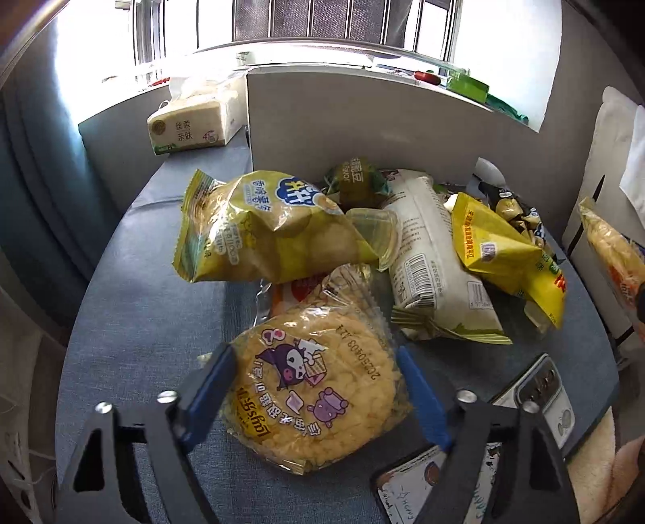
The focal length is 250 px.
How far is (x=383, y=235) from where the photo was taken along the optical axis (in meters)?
0.151

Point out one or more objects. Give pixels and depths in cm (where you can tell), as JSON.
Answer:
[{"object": "round rice-cracker pack", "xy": [318, 387], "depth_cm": 9.9}, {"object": "yellow bag", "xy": [257, 230], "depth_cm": 11.8}, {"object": "phone", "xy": [539, 394]}, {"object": "bench", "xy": [161, 321], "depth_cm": 13.7}]

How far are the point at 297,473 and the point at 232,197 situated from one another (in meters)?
0.144

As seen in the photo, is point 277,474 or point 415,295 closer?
point 277,474

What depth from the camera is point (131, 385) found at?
10.8cm

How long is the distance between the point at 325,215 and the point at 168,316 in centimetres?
11.7

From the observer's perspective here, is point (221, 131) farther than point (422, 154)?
Yes

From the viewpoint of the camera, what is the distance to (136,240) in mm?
183

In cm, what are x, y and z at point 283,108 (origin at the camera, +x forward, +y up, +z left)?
(17.8, 14.9, 3.0)

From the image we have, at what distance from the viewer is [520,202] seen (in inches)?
6.75

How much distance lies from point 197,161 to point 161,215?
0.121 metres

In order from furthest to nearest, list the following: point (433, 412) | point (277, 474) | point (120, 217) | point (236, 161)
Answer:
point (120, 217) > point (236, 161) > point (277, 474) > point (433, 412)

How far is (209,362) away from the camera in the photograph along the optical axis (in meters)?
0.088

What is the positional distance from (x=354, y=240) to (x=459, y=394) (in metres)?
0.096

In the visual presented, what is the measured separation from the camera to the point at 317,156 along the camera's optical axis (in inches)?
8.80

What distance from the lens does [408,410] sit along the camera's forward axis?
102mm

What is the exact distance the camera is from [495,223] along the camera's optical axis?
156 millimetres

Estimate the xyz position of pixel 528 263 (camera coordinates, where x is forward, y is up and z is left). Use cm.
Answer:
(12.4, 1.1, -14.3)
